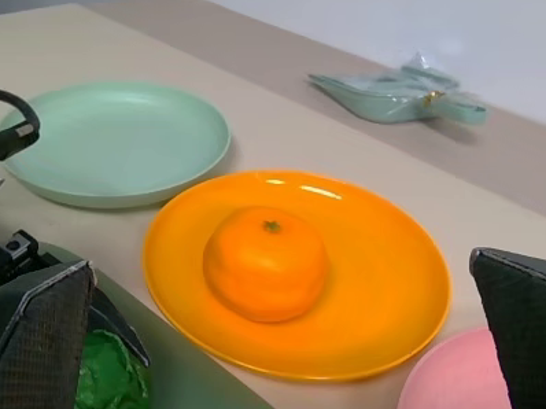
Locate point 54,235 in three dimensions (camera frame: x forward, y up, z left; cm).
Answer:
(36.2, -2.1, 15.1)

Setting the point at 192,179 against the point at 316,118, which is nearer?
the point at 192,179

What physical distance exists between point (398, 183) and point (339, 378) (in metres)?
0.246

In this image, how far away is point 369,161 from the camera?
515 mm

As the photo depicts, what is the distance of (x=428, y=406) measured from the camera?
27.6 centimetres

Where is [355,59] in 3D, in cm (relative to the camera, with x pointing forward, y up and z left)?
(70.9, 18.2, -10.4)

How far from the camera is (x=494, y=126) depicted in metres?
0.615

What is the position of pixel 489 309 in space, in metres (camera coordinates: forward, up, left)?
(0.097, -0.019, -0.038)

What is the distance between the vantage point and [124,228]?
14.88 inches

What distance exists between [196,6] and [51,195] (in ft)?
1.863

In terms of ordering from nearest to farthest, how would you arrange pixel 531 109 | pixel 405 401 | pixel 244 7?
pixel 405 401, pixel 531 109, pixel 244 7

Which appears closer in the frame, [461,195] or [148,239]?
[148,239]

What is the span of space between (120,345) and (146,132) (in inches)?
11.29

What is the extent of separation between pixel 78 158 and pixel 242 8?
43.1cm

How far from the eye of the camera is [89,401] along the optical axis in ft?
0.736

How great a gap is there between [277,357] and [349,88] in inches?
15.12

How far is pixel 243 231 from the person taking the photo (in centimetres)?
30.7

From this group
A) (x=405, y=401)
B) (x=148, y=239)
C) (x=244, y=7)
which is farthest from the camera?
(x=244, y=7)

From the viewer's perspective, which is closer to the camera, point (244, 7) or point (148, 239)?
point (148, 239)

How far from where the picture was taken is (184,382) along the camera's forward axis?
10.81 inches

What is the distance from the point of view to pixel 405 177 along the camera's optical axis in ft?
1.633

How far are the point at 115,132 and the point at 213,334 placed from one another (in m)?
0.266

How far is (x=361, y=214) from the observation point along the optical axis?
407mm
